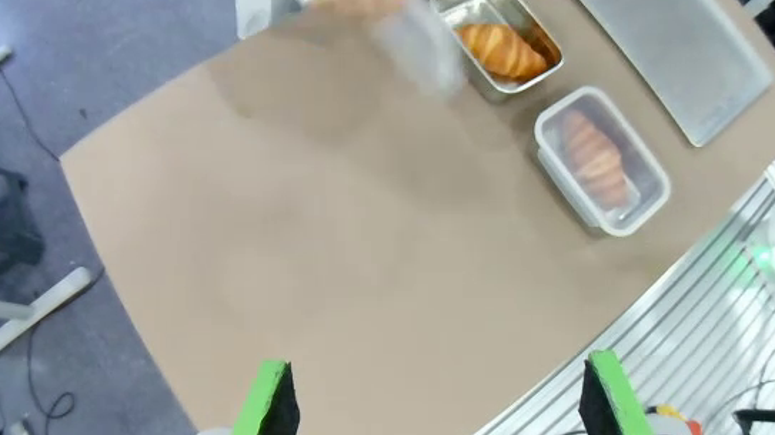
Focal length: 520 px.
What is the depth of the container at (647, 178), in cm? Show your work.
Actual size ≈ 19.4 cm
Opposite edges: (555, 104), (644, 223)
Size in pixels = √((644 − 555)² + (223 − 104)²) = 149 px
Distance from the camera = focal length × actual size / size in pixels = 520 × 19.4 / 149 = 67.7 cm
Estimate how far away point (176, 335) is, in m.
0.547
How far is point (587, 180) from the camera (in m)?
0.675
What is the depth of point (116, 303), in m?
1.327
